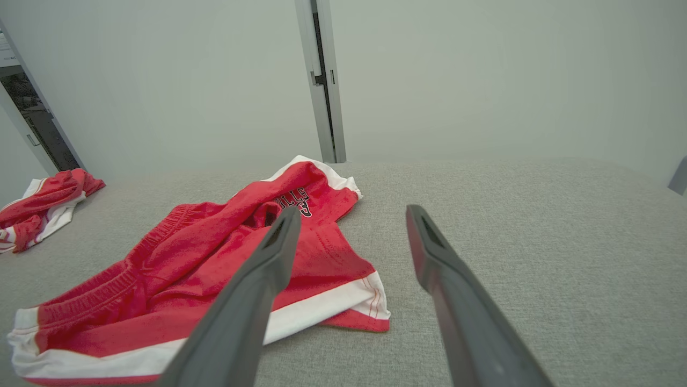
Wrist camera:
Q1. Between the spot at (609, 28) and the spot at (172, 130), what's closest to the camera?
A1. spot at (609, 28)

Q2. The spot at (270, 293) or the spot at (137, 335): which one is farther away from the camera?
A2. spot at (137, 335)

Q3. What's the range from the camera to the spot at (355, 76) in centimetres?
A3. 69.6

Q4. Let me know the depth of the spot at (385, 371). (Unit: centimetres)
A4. 18.1

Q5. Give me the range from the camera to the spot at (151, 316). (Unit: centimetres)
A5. 20.7

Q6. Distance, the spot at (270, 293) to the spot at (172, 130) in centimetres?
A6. 97.9

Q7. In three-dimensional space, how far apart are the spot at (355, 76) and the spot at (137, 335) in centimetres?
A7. 67.4

